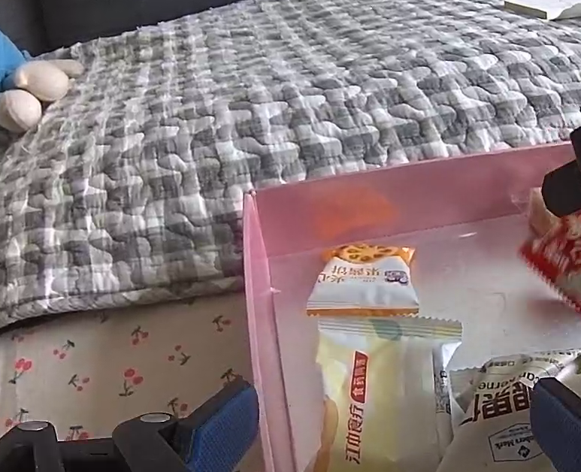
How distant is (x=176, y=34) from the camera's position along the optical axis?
60.8cm

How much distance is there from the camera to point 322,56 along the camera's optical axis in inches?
17.57

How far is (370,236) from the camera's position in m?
0.318

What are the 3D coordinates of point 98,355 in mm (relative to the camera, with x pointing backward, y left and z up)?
(-298, 109, -65)

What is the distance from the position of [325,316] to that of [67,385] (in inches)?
5.91

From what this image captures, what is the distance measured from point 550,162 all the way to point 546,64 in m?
0.098

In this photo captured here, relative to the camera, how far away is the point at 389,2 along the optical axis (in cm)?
56.8

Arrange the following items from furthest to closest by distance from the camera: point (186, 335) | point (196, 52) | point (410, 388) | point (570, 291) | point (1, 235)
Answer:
point (196, 52) → point (1, 235) → point (186, 335) → point (570, 291) → point (410, 388)

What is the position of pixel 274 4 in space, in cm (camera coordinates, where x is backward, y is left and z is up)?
(-67.2, 2.9, 29.2)

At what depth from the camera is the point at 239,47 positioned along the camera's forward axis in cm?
54.5

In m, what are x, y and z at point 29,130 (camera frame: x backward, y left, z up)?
(-0.496, 0.255, 0.101)

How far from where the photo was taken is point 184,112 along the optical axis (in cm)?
38.8

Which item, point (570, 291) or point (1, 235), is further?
point (1, 235)

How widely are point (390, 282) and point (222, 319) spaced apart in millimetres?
99

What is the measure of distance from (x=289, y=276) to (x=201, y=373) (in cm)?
7.1

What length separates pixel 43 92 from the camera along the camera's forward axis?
0.521m

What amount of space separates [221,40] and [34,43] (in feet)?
1.104

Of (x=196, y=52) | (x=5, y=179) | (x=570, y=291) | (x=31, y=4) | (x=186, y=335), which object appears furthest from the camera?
(x=31, y=4)

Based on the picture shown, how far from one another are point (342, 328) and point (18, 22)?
2.341ft

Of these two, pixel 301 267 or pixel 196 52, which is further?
pixel 196 52

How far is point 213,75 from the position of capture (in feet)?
1.516

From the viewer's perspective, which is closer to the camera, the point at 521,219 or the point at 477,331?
the point at 477,331

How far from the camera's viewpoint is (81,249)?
1.052 feet
